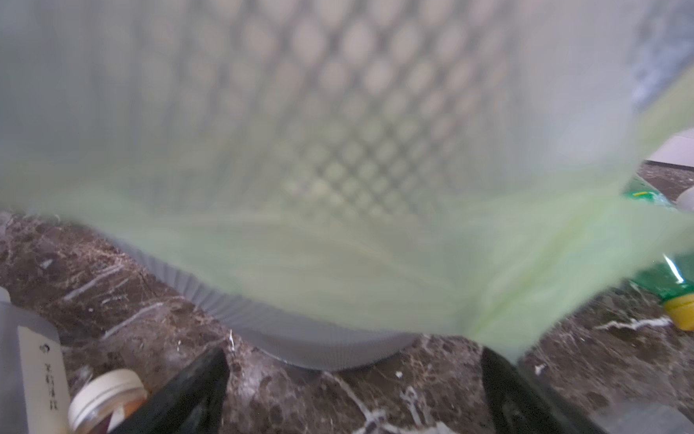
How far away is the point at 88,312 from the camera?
0.703ft

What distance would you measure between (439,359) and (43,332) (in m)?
0.274

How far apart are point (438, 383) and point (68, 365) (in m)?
0.260

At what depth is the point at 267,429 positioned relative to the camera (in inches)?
6.78

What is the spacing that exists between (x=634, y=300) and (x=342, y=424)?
26.2cm

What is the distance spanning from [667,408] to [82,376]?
0.348 metres

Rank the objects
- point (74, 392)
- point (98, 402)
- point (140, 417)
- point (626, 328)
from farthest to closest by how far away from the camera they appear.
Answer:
point (626, 328) > point (74, 392) > point (98, 402) > point (140, 417)

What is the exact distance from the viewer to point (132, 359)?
0.195 metres

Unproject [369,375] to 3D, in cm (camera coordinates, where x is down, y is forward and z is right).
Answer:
(10.4, 18.9, 1.6)

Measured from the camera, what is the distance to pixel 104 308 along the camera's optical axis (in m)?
0.216

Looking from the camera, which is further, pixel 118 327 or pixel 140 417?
pixel 118 327

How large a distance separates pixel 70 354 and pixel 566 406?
289 mm

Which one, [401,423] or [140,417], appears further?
[401,423]

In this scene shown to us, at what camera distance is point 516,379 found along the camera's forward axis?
0.245 feet

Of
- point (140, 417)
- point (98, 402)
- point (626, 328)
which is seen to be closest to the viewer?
point (140, 417)

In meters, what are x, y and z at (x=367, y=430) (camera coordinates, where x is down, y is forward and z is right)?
(0.127, 0.172, 0.013)

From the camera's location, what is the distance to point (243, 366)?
0.193 m

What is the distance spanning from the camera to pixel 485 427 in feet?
0.567

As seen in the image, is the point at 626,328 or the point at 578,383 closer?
the point at 578,383

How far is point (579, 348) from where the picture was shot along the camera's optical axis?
200 millimetres

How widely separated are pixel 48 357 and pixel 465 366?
276 mm

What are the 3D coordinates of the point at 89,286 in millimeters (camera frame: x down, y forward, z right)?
(53, 226, -213)

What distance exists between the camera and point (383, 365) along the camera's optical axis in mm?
193
